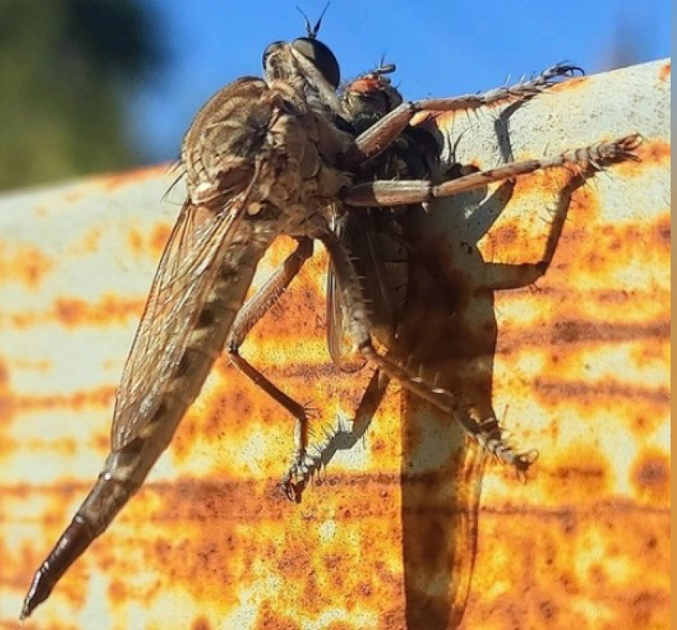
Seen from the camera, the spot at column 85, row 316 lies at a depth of 3.3 in.
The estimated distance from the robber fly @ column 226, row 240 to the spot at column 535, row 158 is 0.6 in.
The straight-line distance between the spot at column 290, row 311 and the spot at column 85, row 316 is 0.5 in.
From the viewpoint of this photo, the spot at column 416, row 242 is 2.9 in away.
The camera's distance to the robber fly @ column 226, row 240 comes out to 3.0 in.
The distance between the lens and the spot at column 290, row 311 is 3.0 in.
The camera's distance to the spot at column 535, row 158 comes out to 2.7 in.
